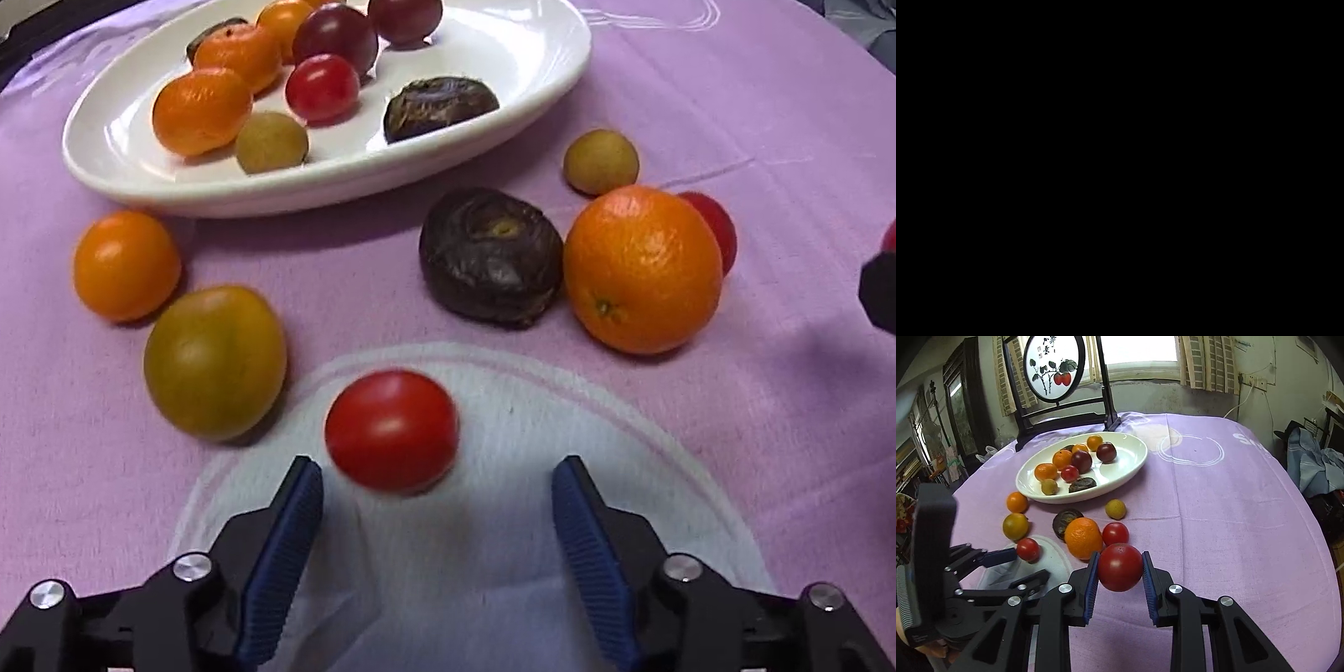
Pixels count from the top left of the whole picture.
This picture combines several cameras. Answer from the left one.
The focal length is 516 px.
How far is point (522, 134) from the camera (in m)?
0.200
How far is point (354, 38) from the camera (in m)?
0.196
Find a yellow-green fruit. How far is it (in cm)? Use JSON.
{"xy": [216, 362], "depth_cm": 11.4}
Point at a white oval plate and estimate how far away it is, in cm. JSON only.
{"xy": [511, 34], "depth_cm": 23.7}
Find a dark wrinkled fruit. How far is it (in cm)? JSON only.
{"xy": [492, 268], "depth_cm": 13.6}
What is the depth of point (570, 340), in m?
0.145
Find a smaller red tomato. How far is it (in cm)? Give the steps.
Pixel: (391, 431)
Opposite edges: (324, 430), (458, 430)
Apparent size = 458 − 324 = 134 px
Actual size ≈ 3.1 cm
Distance = focal length × actual size ÷ apparent size = 516 × 3.1 ÷ 134 = 11.9 cm
